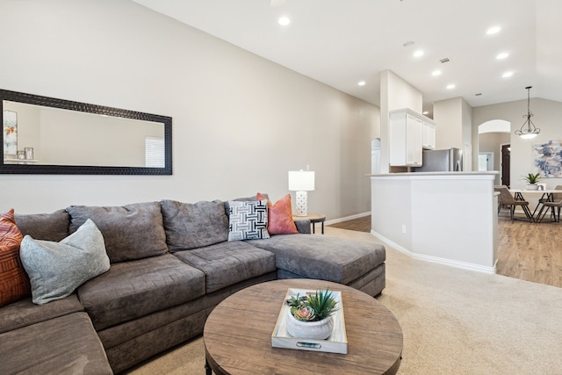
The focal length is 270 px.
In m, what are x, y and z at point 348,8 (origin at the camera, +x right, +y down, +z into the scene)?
(0.81, -2.16, 3.28)

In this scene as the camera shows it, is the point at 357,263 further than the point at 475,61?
No

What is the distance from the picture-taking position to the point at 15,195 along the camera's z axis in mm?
2369

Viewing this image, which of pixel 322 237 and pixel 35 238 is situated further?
pixel 322 237

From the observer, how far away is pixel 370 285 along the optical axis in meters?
2.29

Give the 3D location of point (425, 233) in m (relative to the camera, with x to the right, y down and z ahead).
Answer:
(1.86, 0.59, 3.51)

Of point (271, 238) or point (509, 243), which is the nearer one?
point (271, 238)

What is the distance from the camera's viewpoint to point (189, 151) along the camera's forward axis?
352cm

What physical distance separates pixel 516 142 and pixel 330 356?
9.27m

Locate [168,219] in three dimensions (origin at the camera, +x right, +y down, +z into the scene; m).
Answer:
(-1.04, 0.29, 2.51)

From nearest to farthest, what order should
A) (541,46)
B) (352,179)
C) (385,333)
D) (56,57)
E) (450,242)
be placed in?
(385,333) → (56,57) → (450,242) → (541,46) → (352,179)

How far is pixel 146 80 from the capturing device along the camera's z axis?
3105 mm

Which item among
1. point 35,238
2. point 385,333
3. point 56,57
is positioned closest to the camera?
point 385,333

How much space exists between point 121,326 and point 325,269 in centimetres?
135

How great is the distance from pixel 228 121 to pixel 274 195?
1460 mm

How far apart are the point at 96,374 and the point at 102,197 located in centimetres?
232

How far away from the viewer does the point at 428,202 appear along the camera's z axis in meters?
3.46

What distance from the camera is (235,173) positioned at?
408 centimetres

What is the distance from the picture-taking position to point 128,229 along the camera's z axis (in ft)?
7.11

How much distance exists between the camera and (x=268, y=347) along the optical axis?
42.5 inches

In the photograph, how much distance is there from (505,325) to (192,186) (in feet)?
11.0

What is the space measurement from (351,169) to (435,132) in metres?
2.40

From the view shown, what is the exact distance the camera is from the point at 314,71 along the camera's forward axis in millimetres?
5137
